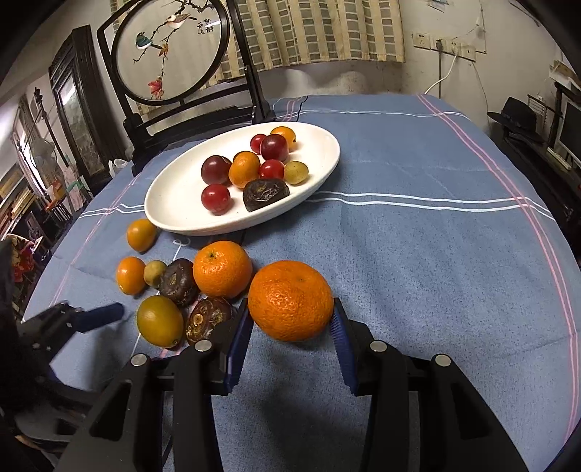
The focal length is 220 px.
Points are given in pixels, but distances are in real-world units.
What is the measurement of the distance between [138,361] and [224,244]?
0.345ft

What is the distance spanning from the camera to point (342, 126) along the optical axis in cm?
34.9

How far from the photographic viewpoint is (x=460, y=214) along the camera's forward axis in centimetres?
17.1

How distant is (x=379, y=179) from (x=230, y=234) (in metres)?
0.172

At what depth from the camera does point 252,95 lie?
352 mm

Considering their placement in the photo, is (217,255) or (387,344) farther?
(217,255)

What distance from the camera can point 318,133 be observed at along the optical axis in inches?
10.94

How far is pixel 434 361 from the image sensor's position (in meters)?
0.063

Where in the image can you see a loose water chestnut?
(208, 320)

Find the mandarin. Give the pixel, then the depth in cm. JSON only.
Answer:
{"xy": [290, 300], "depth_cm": 10.0}

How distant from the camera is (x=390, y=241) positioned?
0.560 feet

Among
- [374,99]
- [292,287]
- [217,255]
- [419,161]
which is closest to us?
[292,287]

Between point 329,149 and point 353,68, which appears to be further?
point 353,68

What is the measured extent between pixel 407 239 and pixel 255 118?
333mm

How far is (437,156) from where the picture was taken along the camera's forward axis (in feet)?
0.788

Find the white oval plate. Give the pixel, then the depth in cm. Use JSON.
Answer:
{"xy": [174, 203], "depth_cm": 26.2}

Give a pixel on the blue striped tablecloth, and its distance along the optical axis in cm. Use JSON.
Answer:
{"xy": [417, 254], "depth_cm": 15.7}

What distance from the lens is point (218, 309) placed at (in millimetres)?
138

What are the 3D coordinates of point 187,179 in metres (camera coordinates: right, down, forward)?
(-0.157, -0.102, 0.301)

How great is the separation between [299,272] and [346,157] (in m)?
0.218

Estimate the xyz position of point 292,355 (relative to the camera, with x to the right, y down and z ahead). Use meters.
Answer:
(0.000, 0.068, 0.129)
